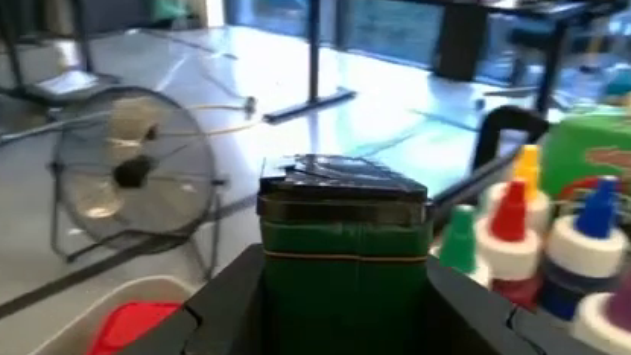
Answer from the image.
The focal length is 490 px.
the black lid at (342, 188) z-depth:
0.08 m
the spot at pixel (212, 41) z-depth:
4.42 m
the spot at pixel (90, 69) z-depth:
3.13 m
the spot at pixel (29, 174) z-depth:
2.19 m
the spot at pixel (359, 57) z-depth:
4.03 m
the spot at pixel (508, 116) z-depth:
0.53 m
